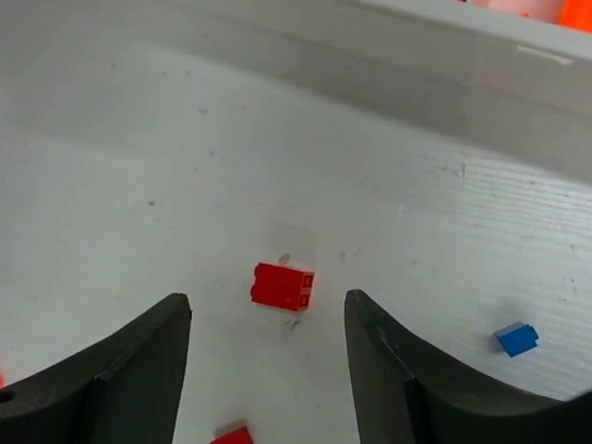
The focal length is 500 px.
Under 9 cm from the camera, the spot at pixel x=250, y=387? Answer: no
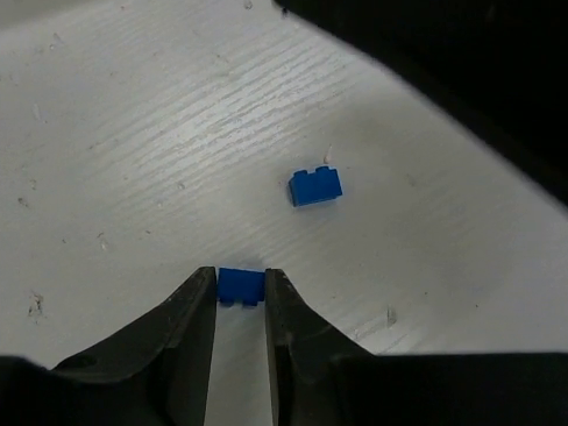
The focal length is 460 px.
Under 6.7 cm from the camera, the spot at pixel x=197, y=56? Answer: no
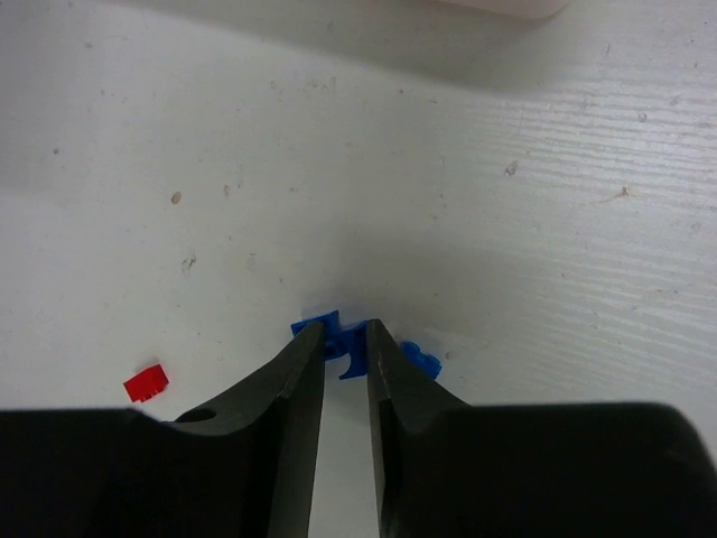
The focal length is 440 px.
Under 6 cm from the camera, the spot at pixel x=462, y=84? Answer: no
